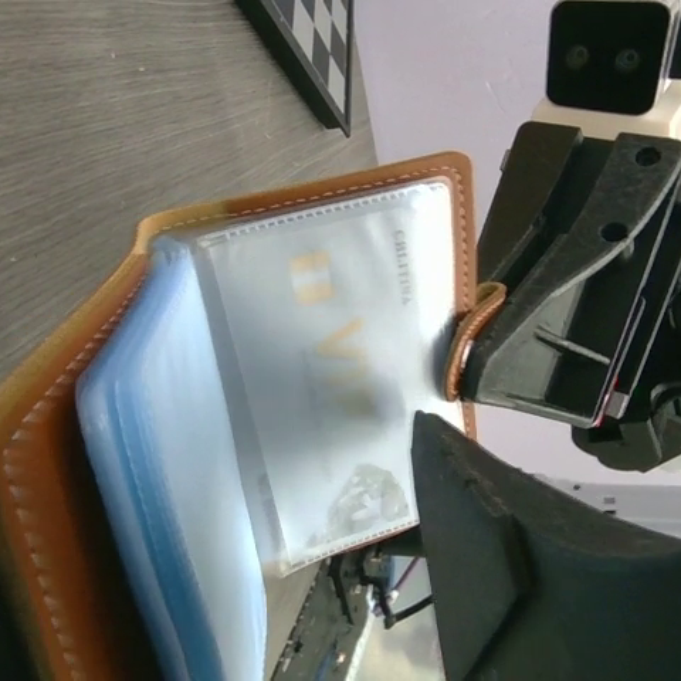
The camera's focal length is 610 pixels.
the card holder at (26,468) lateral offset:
left: 3cm
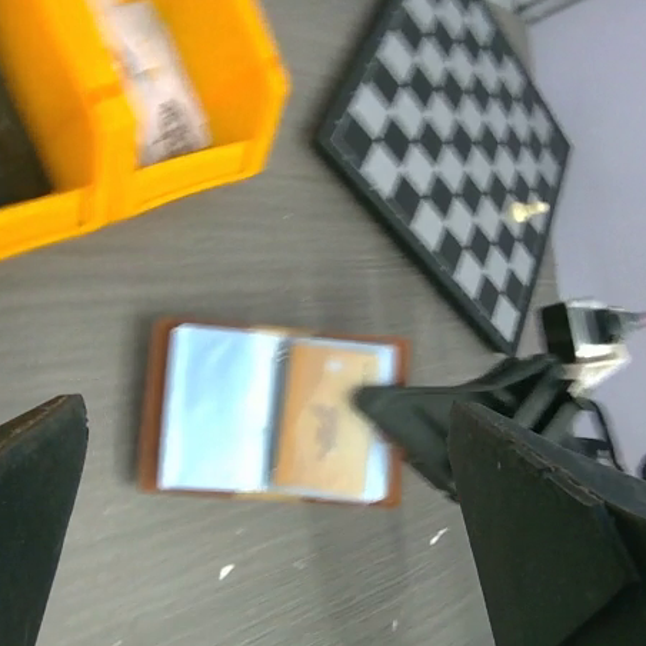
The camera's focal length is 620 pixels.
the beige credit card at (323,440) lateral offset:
right: 3cm
